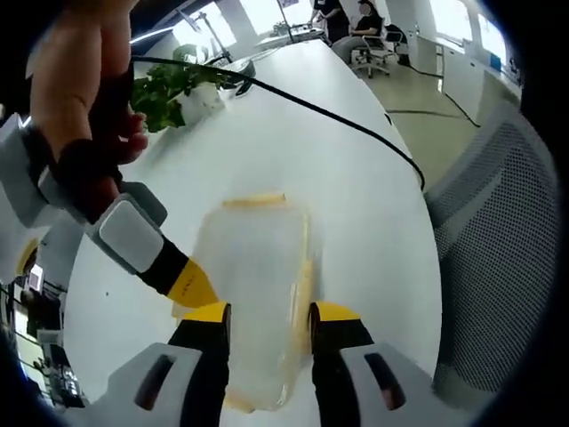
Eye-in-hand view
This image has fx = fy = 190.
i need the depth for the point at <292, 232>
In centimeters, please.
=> 22.5
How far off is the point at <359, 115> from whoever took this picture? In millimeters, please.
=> 304
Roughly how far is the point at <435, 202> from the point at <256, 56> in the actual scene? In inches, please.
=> 58.5
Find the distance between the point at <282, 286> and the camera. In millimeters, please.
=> 195
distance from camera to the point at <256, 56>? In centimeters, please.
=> 102.9
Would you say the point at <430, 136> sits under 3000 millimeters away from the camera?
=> yep
